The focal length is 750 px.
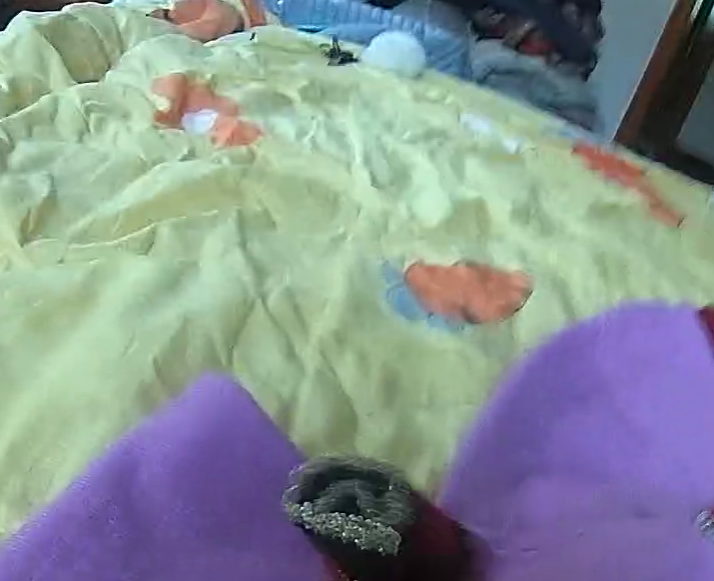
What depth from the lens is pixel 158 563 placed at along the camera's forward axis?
171 mm

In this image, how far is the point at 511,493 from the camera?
24.1 centimetres

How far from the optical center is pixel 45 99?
383 mm

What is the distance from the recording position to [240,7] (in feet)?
2.60

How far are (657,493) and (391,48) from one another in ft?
1.79

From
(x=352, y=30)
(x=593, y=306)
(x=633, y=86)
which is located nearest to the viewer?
(x=593, y=306)

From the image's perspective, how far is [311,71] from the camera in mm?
634

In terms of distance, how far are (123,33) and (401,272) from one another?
337 millimetres

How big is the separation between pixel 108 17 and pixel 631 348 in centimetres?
46.5

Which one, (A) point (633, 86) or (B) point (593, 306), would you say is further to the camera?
(A) point (633, 86)

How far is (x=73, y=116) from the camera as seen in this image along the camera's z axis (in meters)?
0.38

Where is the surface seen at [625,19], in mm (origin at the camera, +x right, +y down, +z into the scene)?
(891, -951, 2306)

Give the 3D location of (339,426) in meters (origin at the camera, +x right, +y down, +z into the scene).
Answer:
(-0.006, 0.046, 0.248)

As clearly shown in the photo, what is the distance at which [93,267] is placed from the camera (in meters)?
0.27

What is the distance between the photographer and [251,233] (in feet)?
1.10

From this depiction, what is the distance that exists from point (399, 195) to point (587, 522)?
0.25 meters

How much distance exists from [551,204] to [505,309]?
0.641 ft

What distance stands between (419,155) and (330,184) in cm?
11.9

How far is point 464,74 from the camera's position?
102.2 centimetres

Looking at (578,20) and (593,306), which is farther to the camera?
(578,20)

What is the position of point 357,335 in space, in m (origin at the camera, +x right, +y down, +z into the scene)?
(0.000, 0.018, 0.297)

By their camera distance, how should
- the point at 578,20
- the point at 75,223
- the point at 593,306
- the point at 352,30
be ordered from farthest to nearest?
the point at 578,20 → the point at 352,30 → the point at 593,306 → the point at 75,223

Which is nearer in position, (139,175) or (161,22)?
(139,175)
